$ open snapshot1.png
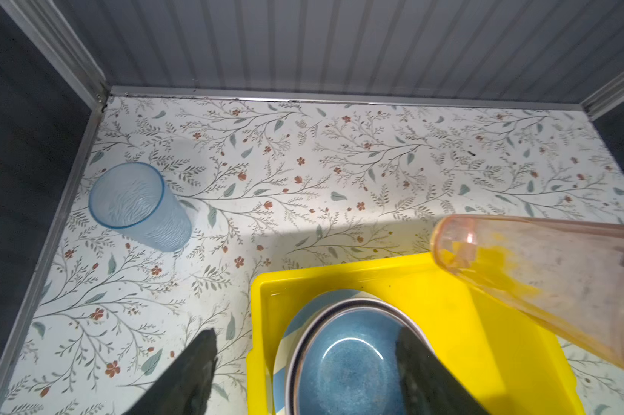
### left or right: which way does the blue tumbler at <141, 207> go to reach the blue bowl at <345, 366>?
right

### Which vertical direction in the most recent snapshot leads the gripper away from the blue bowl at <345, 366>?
up

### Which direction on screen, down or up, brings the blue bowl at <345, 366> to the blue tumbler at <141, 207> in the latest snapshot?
up

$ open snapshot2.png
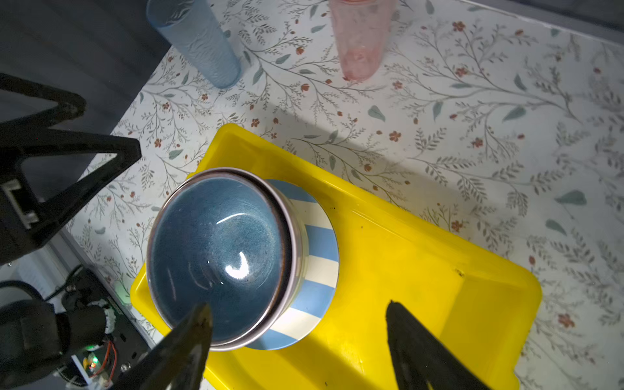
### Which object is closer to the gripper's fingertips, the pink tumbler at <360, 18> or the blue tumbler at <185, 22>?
the pink tumbler

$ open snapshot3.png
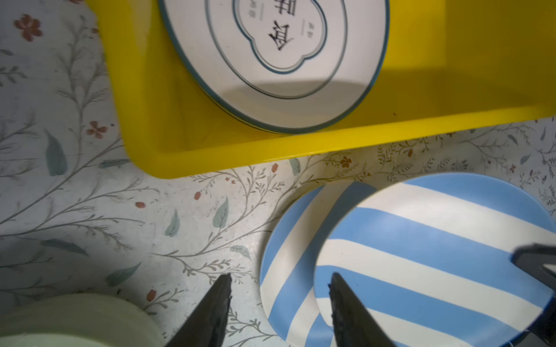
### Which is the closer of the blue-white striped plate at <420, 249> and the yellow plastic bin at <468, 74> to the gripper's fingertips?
the blue-white striped plate

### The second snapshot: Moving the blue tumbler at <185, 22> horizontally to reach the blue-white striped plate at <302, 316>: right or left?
right

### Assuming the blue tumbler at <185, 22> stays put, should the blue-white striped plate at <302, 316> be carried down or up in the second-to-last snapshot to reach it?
up

